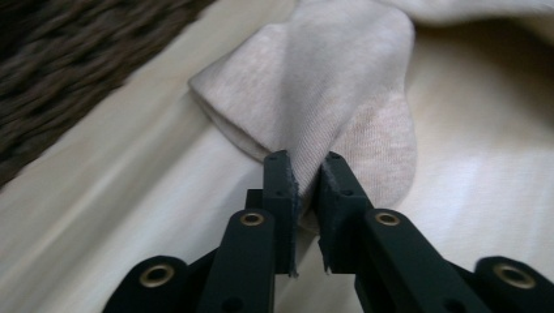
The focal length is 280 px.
How far from the camera would you say the spot at pixel (408, 183) is?
(a) 209 mm
(b) 103 mm
=> b
What distance is the spot at pixel (122, 232) from the camera at?
(a) 113 mm
(b) 163 mm
(c) 234 mm
(d) 337 mm
=> a
Determine whether the sock at (340, 84) is positioned at a distance of less than 70 mm from the camera.
(a) No
(b) Yes
=> a
distance from the spot at pixel (408, 183) to the sock at (340, 84)?
(a) 11 mm
(b) 22 mm
(c) 5 mm
(d) 44 mm
=> d
How far is it from the spot at pixel (56, 133) over to the spot at pixel (519, 192)?
(a) 311 mm
(b) 196 mm
=> b
Depth of the spot at pixel (519, 192) from the viewer?
(a) 38 mm
(b) 22 mm
(c) 66 mm
(d) 113 mm
=> d
Is the separation between the spot at pixel (120, 133) and the camera under 200 mm?
(a) Yes
(b) No
=> a
